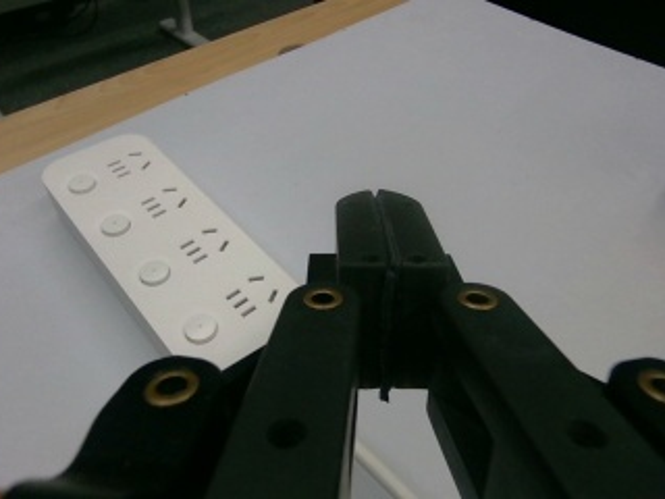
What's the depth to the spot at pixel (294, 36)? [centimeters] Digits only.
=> 50.9
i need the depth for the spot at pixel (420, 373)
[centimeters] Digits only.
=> 8.9
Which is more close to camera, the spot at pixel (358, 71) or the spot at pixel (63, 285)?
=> spot at pixel (63, 285)
